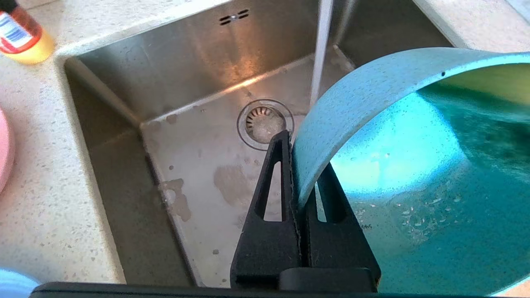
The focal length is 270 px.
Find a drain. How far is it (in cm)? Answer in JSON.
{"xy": [266, 116], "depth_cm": 56.2}
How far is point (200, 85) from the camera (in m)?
0.52
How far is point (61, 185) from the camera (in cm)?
28.4
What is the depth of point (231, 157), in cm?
53.0
